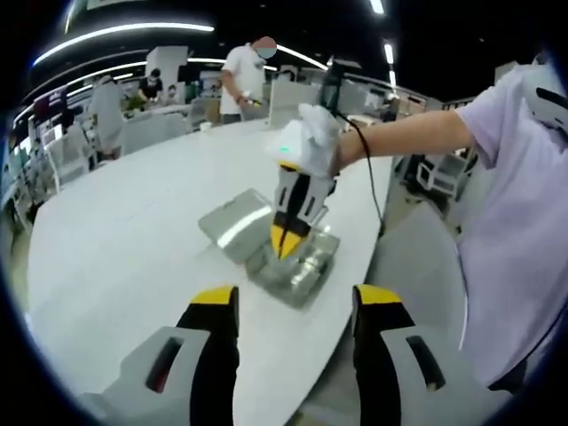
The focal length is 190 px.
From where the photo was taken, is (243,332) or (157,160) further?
(157,160)

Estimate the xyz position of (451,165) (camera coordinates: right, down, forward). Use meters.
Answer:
(1.891, -0.485, 1.599)

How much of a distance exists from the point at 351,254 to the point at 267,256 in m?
0.20

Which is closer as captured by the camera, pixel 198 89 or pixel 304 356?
pixel 304 356

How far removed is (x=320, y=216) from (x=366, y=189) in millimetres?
507

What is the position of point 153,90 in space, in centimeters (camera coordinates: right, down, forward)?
(-291.3, -244.5, 257.0)

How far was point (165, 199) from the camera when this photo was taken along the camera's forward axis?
471 millimetres

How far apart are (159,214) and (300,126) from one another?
443 millimetres

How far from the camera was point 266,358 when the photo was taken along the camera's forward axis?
20.6 centimetres

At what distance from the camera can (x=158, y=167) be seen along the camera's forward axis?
24.88 inches

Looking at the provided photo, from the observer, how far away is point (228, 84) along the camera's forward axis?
1250 mm

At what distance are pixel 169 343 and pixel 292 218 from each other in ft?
0.73

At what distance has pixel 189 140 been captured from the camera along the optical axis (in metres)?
0.95

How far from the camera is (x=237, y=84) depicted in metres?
1.37

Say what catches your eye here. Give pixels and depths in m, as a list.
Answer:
- box [297, 266]: 0.309 m
- lid [235, 222]: 0.358 m
- white shirt [244, 75]: 1.344 m

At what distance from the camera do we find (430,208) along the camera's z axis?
32.9 cm

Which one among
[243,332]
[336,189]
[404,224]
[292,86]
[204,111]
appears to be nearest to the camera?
[243,332]

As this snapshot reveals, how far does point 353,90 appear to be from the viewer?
14.934ft
